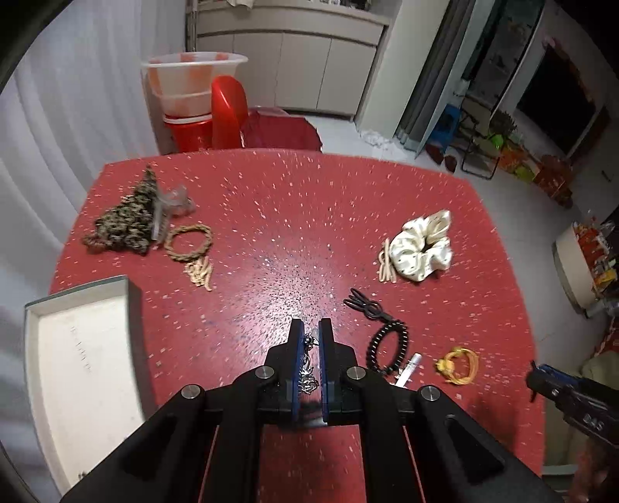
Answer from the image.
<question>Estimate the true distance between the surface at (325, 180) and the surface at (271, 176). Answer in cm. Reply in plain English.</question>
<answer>Straight-line distance, the surface at (325, 180) to the surface at (271, 176): 8.0 cm.</answer>
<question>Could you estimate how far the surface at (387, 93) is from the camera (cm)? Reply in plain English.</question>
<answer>Measured from the camera, the surface at (387, 93) is 118.6 cm away.</answer>
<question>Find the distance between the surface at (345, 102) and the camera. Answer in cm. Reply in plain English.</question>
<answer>The surface at (345, 102) lies at roughly 137.0 cm from the camera.</answer>
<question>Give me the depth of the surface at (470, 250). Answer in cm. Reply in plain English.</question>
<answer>The z-distance from the camera to the surface at (470, 250) is 32.5 cm.</answer>
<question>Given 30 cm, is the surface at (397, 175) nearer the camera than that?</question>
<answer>No.</answer>
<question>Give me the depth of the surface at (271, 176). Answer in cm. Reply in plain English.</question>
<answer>In this image, the depth of the surface at (271, 176) is roughly 32.8 cm.</answer>
